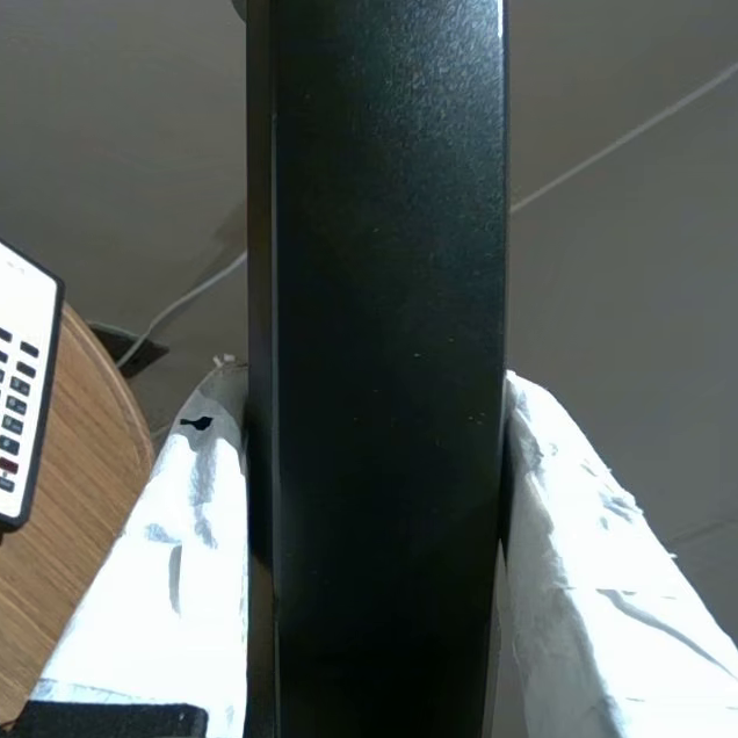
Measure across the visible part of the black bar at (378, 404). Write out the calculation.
Real span: about 3.8 cm
Opposite edges: (249, 404), (501, 404)
Span in pixels = 501 - 249 = 252 px
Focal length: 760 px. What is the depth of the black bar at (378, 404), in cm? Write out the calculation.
Distance = focal length * real span / span in pixels = 760 * 3.8 / 252 = 11.5 cm
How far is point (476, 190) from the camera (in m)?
0.109
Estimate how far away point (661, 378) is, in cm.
97.8
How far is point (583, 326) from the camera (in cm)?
103.9
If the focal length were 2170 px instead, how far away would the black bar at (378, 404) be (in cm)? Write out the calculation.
Distance = focal length * real span / span in pixels = 2170 * 3.8 / 252 = 32.7 cm
